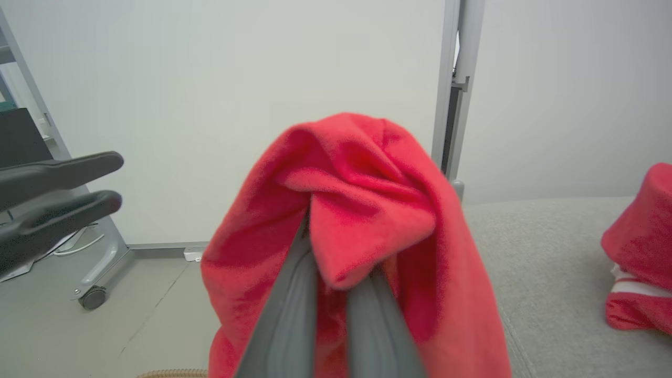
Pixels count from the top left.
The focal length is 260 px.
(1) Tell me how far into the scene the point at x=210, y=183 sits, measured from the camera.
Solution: The point at x=210, y=183 lies at roughly 70.1 centimetres from the camera.
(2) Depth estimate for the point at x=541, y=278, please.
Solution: The point at x=541, y=278 lies at roughly 25.3 centimetres from the camera.
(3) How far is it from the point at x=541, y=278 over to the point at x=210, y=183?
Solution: Measured point to point, the point at x=541, y=278 and the point at x=210, y=183 are 71.5 centimetres apart.
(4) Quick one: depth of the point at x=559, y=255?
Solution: From where the picture was taken, the point at x=559, y=255 is about 27.1 centimetres away.
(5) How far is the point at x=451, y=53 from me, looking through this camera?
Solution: Measured from the camera, the point at x=451, y=53 is 53.7 centimetres away.
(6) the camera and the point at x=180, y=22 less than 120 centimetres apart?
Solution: yes
